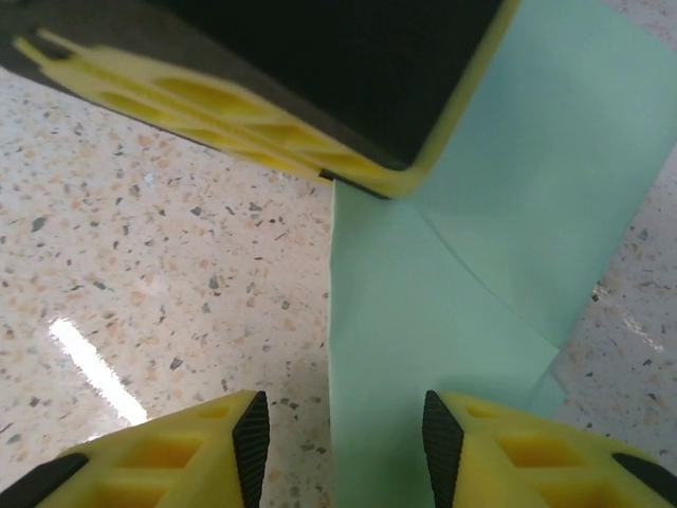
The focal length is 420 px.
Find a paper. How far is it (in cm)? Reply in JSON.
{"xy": [463, 280], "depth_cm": 12.1}
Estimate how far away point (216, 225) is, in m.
0.125
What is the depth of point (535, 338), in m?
0.117
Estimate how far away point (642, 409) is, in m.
0.112
